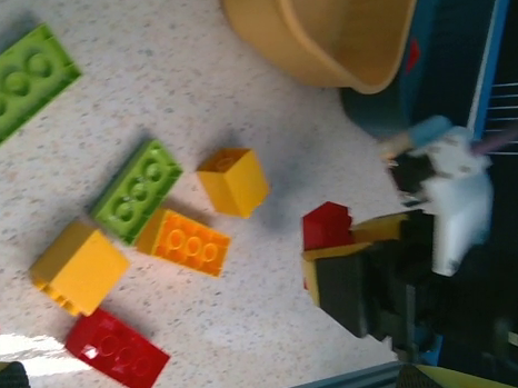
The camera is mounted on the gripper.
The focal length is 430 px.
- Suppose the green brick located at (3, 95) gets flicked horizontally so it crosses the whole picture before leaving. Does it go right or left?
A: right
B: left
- A
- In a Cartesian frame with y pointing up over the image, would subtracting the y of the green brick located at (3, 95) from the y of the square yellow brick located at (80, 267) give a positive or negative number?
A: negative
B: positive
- A
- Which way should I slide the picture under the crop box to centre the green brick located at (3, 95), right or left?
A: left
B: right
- B
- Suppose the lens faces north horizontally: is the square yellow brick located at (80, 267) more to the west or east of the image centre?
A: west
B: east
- A
